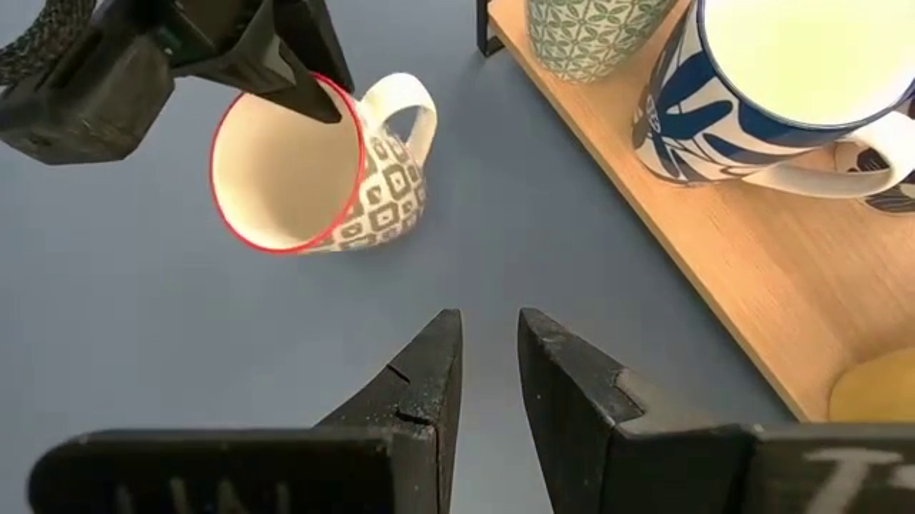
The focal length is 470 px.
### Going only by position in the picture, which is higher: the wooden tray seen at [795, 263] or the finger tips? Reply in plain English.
In the picture, the wooden tray seen at [795, 263] appears higher than the finger tips.

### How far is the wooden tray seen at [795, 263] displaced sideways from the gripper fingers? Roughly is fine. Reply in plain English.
To line the gripper up with the wooden tray seen at [795, 263], it needs to move 19 centimetres right.

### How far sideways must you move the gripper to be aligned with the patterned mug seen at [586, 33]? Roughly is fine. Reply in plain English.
Seen from the wrist camera, the patterned mug seen at [586, 33] is offset from the fingertips by 6 centimetres right.

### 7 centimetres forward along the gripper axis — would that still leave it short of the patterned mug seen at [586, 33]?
yes

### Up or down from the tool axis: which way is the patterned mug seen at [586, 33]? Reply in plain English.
In gripper coordinates, the vertical direction toward the patterned mug seen at [586, 33] is up.

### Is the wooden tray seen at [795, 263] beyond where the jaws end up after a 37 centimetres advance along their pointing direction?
no

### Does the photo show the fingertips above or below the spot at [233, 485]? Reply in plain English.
In the photo, the fingertips are above the spot at [233, 485].

